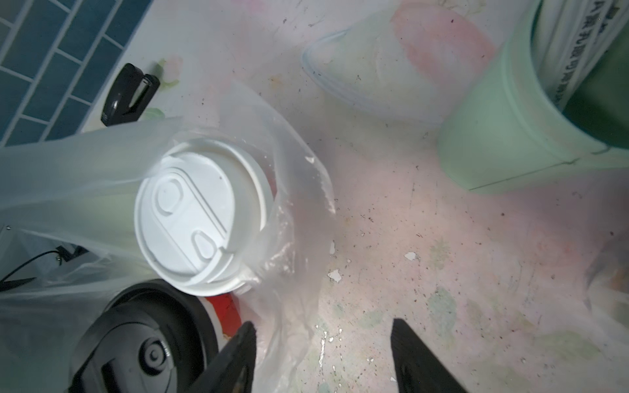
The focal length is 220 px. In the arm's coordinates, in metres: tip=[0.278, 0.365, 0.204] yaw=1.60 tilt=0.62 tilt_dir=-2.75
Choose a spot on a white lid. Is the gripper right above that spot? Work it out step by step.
White lid: at (204, 199)
Going straight down, the gripper lands at: (355, 263)
Gap right in the image ≈ -0.084 m
Gap up in the image ≈ 0.057 m
Image right, in the arm's axes = (cos(yaw), sin(yaw)) = (cos(1.60), sin(1.60)) = (-0.029, 1.000)
Image up, in the arm's axes = (-sin(yaw), cos(yaw)) = (-1.000, -0.029)
Move = gap right * image right + gap up * image up = -0.084 * (-0.029, 1.000) + 0.057 * (-1.000, -0.029) = (-0.055, -0.086) m
Target = tip + move = (0.278, 0.365) + (-0.055, -0.086) = (0.223, 0.279) m
Length of the move = sqrt((-0.055)^2 + (-0.086)^2) = 0.102 m
Lined up (within 0.02 m)? 0.102 >= 0.02, so no
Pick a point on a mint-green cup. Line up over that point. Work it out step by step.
Mint-green cup: at (509, 143)
Going straight down, the gripper lands at: (355, 263)
Gap right in the image ≈ 0.113 m
Gap up in the image ≈ 0.095 m
Image right, in the arm's axes = (cos(yaw), sin(yaw)) = (cos(1.60), sin(1.60)) = (-0.029, 1.000)
Image up, in the arm's axes = (-sin(yaw), cos(yaw)) = (-1.000, -0.029)
Move = gap right * image right + gap up * image up = 0.113 * (-0.029, 1.000) + 0.095 * (-1.000, -0.029) = (-0.098, 0.110) m
Target = tip + move = (0.278, 0.365) + (-0.098, 0.110) = (0.180, 0.475) m
Length of the move = sqrt((-0.098)^2 + 0.110^2) = 0.147 m
Lined up before moving (within 0.02 m)? 0.147 >= 0.02, so no
